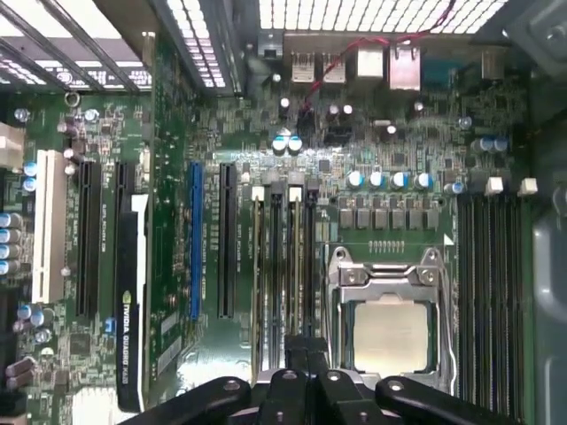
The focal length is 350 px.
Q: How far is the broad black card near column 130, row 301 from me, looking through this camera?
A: Roughly 140 mm
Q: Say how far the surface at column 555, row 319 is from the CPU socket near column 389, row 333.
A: Roughly 97 mm
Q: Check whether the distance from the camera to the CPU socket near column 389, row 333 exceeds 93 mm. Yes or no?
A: Yes
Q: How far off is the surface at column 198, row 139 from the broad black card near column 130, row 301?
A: Roughly 110 mm
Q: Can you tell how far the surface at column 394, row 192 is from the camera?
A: Roughly 214 mm
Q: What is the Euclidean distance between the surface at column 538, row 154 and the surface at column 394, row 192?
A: Roughly 89 mm
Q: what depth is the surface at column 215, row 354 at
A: Roughly 207 mm
